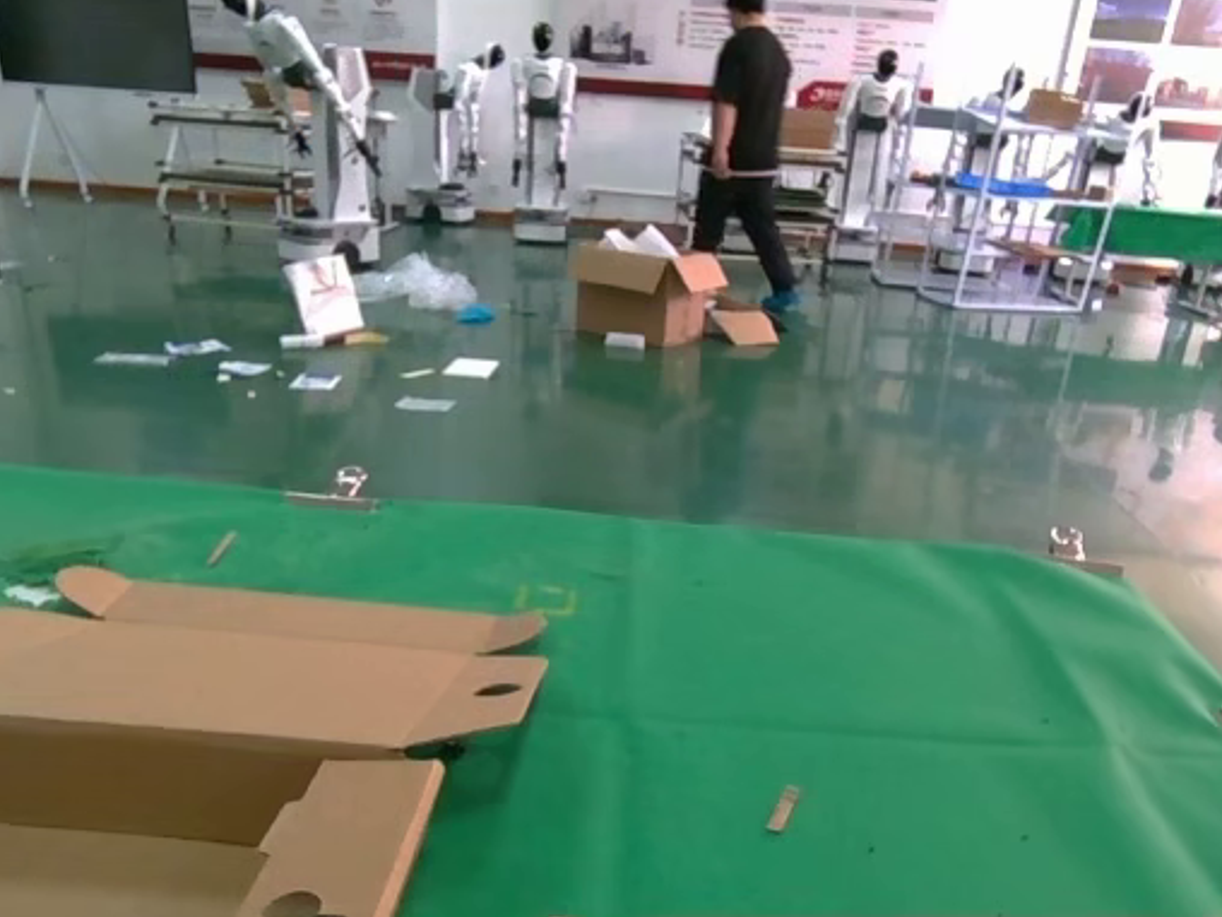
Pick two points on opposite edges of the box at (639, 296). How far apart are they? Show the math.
True size ~ 57.8 cm
Edges: (578, 290), (705, 303)
Apparent size = sqrt((705 - 578)**2 + (303 - 290)**2) = 128 px
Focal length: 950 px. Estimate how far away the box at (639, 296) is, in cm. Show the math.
Distance from the camera = focal length * true size / apparent size = 950 * 57.8 / 128 = 429.0 cm
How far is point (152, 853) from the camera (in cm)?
40.4
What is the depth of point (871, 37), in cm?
550.5
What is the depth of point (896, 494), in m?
3.00
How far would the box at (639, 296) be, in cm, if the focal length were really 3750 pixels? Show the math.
Distance from the camera = focal length * true size / apparent size = 3750 * 57.8 / 128 = 1693.4 cm
